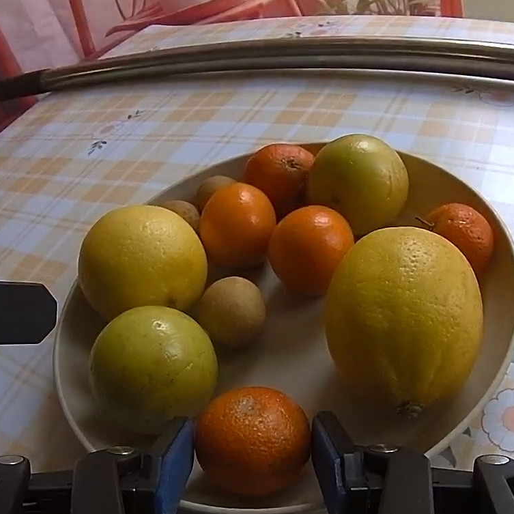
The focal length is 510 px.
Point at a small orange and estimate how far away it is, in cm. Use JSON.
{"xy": [239, 217], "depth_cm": 22.3}
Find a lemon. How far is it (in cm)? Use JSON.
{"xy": [403, 300], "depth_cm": 14.4}
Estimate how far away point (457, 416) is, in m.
0.145
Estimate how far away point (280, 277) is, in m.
0.218
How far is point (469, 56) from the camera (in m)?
0.310
